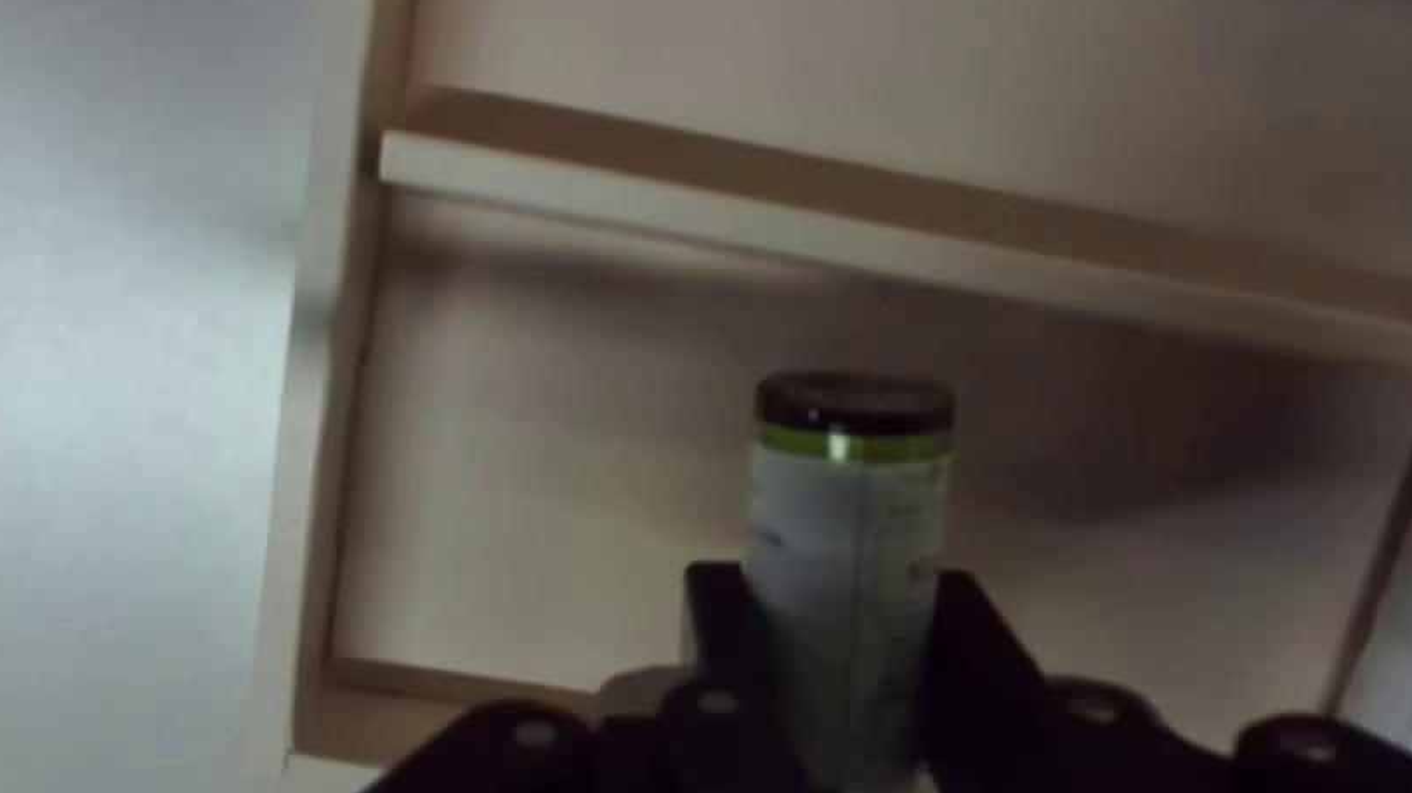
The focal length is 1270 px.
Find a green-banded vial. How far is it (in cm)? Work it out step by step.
Location: (850, 547)
Edges: (768, 615), (928, 630)
Apparent size = sqrt((928 - 768)^2 + (630 - 615)^2) = 161 px
True size: about 2.0 cm
Distance = focal length * true size / apparent size = 1270 * 2.0 / 161 = 15.8 cm
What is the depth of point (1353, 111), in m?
0.19
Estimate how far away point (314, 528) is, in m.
0.19
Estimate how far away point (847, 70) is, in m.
0.19
